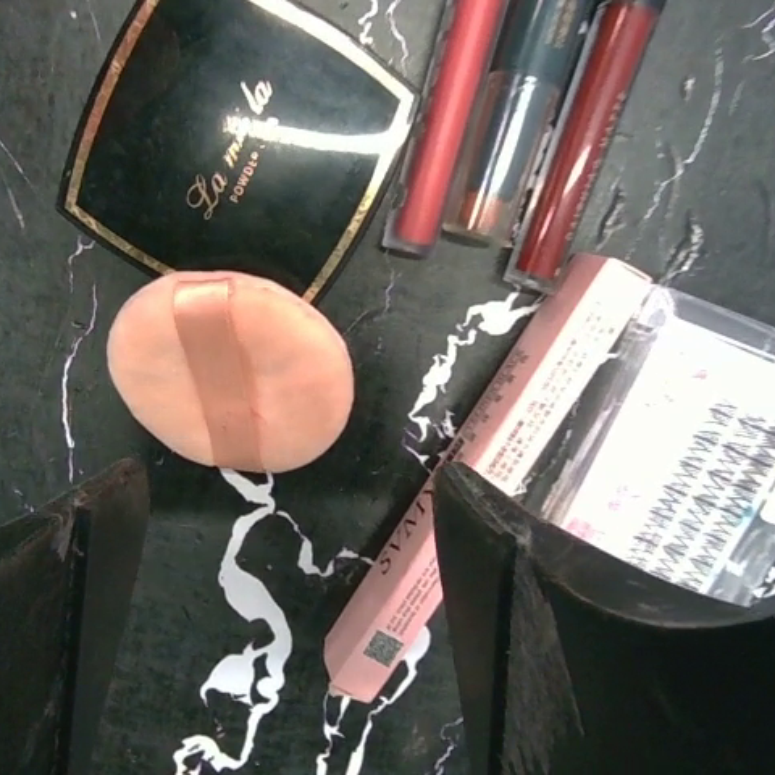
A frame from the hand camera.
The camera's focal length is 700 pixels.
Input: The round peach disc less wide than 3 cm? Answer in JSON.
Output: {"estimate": false}
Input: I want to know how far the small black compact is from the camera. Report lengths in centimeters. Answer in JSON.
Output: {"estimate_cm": 15.3}
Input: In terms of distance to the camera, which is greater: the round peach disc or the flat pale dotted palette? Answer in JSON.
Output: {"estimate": "flat pale dotted palette"}
